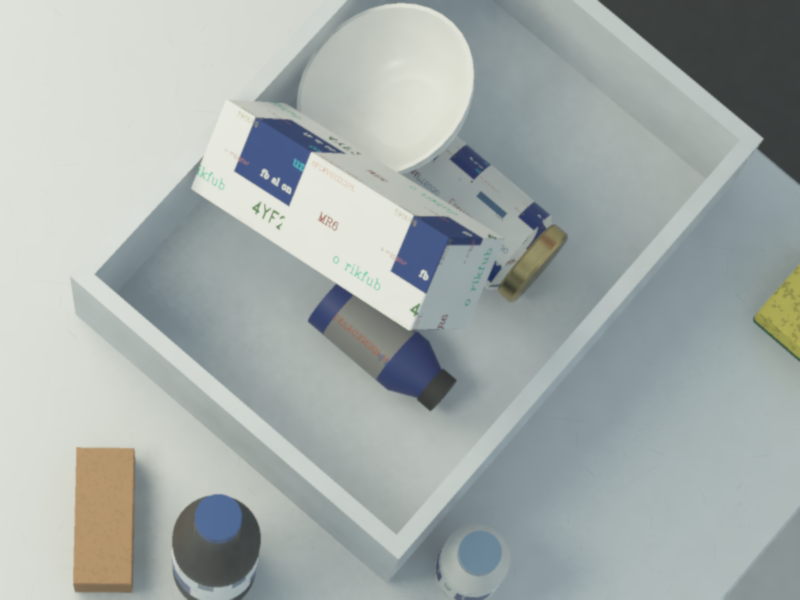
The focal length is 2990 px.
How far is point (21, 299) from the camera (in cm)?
218.6
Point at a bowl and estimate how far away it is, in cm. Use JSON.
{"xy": [391, 84], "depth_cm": 217.2}
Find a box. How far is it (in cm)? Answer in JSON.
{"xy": [347, 215], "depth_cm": 202.5}
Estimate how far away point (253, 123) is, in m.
2.07
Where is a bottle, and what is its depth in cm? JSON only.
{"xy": [215, 549], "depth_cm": 196.2}
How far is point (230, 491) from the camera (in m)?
2.17
